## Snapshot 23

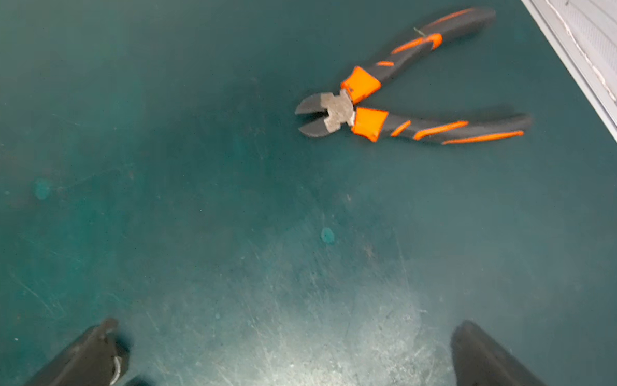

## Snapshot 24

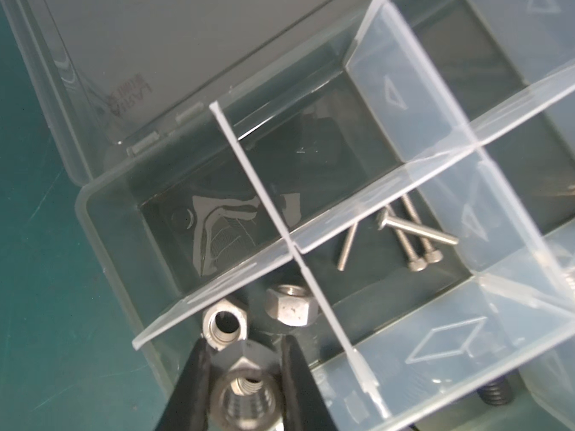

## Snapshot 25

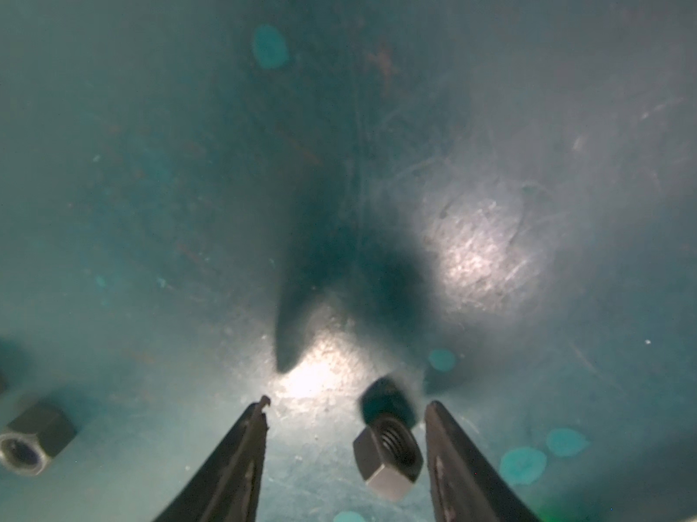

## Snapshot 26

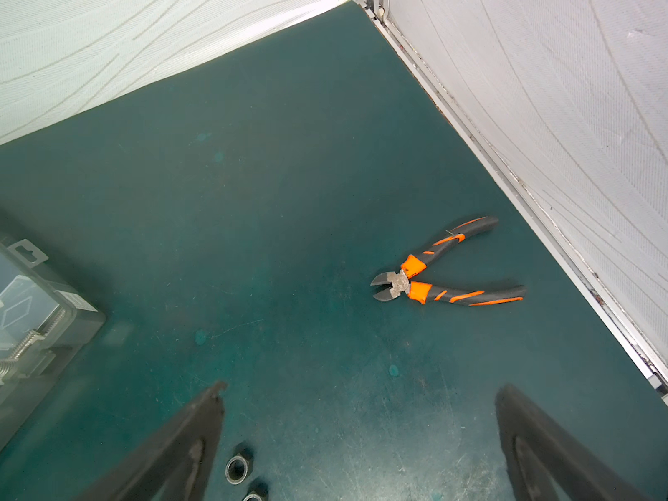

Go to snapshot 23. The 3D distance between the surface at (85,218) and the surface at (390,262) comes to 219 millimeters.
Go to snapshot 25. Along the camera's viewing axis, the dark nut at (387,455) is 94 millimeters out.
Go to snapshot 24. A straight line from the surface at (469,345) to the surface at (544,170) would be 99 millimeters long.
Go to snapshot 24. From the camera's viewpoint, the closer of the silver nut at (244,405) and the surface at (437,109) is the silver nut at (244,405).
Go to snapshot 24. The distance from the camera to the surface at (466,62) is 165 millimeters.
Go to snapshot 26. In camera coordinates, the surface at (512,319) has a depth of 282 millimeters.
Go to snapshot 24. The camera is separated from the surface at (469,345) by 127 millimeters.
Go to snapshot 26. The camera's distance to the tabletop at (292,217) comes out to 355 millimeters.
